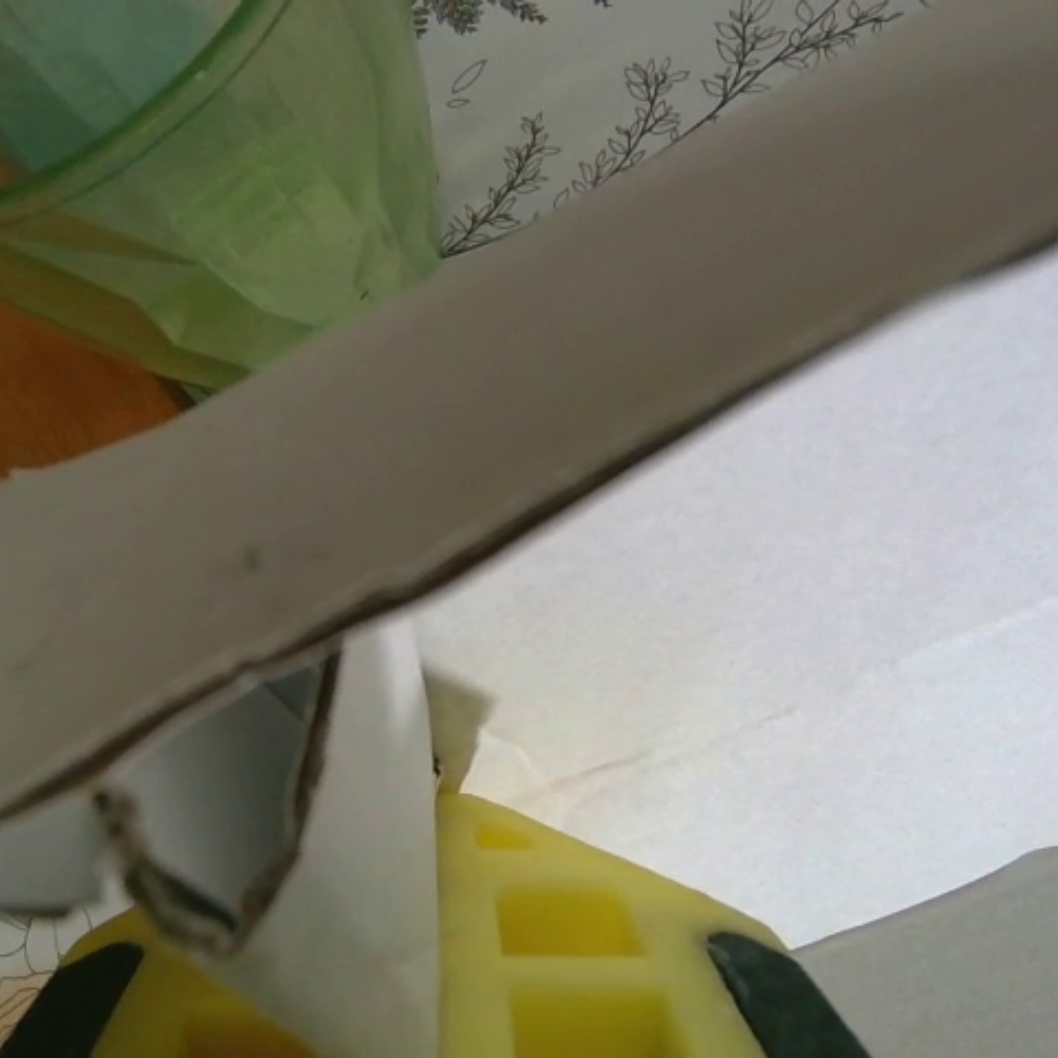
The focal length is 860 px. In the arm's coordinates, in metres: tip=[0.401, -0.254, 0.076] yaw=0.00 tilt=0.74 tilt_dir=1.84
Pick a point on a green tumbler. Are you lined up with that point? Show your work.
Green tumbler: at (192, 181)
Going straight down, the gripper lands at: (487, 818)
Error right in the image ≈ -0.018 m
Error up in the image ≈ 0.068 m
Image right, in the arm's axes = (cos(yaw), sin(yaw)) = (cos(0.00), sin(0.00)) = (1.000, 0.000)
Image up, in the arm's axes = (-sin(yaw), cos(yaw)) = (0.000, 1.000)
Move = error right × image right + error up × image up = -0.018 × (1.000, 0.000) + 0.068 × (0.000, 1.000) = (-0.018, 0.068) m
Target = tip + move = (0.401, -0.254) + (-0.018, 0.068) = (0.383, -0.186) m
Distance to move = √((-0.018)² + 0.068²) = 0.070 m
Lined up (within 0.02 m)? 0.070 ≥ 0.02, so no
